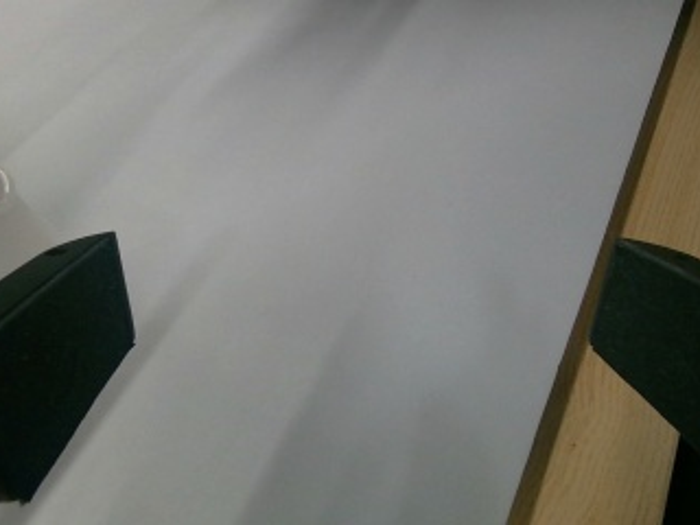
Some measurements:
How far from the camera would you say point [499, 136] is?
It's 0.190 meters away.
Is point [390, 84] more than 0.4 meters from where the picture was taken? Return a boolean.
false
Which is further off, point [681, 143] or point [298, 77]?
Point [298, 77], I'd say.
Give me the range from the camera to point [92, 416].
It's roughly 0.151 meters from the lens.
